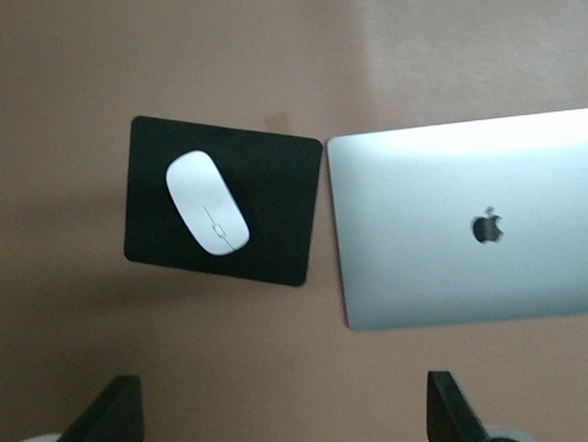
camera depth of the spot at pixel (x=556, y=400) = 52.0 cm.
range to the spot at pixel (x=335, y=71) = 47.9 cm.
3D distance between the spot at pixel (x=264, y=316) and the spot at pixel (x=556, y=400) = 33.2 cm.
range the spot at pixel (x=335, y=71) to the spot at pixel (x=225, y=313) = 28.7 cm.
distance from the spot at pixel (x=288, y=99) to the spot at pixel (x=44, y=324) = 38.8 cm.
